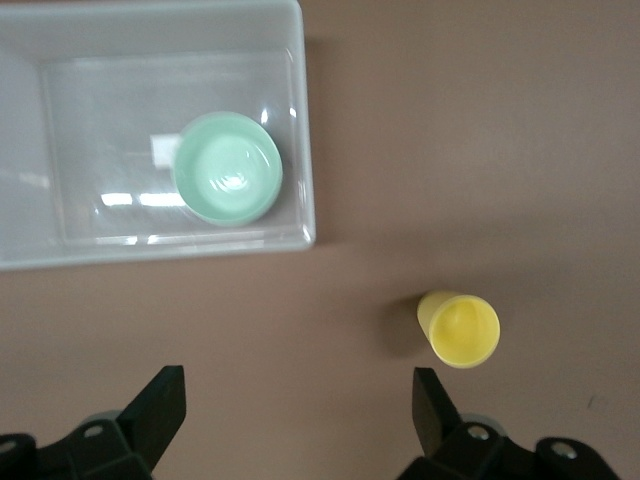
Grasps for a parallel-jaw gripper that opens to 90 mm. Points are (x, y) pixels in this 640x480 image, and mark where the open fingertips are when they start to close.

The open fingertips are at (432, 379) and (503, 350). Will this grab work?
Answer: No

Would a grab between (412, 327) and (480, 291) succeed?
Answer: Yes

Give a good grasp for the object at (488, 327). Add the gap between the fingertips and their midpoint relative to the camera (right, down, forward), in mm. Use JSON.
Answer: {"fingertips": [[424, 349], [472, 290]], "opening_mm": 90, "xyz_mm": [149, 90, 460]}

